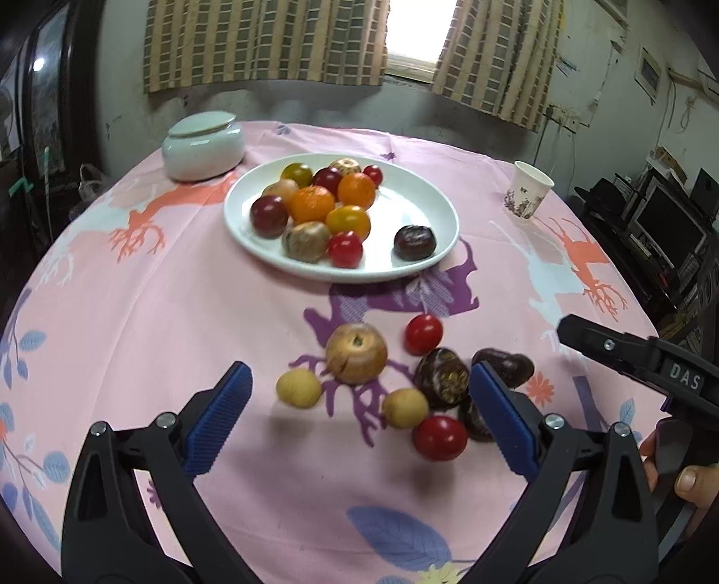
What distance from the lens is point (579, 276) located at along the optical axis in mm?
300

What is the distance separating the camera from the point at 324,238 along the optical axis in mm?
227

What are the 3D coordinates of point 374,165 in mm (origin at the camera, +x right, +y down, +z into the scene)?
(21, -173, 373)

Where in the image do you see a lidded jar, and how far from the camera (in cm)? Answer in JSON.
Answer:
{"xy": [203, 146], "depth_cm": 30.2}

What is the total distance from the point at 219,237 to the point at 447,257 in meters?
0.243

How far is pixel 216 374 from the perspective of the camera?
16.5 centimetres

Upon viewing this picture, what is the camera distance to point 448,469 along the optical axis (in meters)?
0.143

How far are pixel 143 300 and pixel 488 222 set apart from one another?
42.5 cm

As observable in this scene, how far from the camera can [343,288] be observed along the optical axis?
0.770ft

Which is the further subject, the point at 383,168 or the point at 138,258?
the point at 383,168

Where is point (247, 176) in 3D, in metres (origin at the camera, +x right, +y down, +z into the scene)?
(-0.134, -0.130, 0.294)

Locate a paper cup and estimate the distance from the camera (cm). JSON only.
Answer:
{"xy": [525, 197], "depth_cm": 34.9}

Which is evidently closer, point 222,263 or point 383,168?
point 222,263

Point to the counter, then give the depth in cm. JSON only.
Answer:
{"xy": [179, 323], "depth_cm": 18.3}

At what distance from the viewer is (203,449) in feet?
0.216

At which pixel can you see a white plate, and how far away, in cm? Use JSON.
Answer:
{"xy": [422, 197], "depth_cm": 33.9}

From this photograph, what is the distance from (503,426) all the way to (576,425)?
181 mm

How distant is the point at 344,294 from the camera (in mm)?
231

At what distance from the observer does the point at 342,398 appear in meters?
0.170

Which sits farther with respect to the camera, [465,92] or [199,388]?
[465,92]

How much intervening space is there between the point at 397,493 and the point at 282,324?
14.5 centimetres

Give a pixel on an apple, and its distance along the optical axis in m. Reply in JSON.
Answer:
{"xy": [356, 353], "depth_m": 0.165}
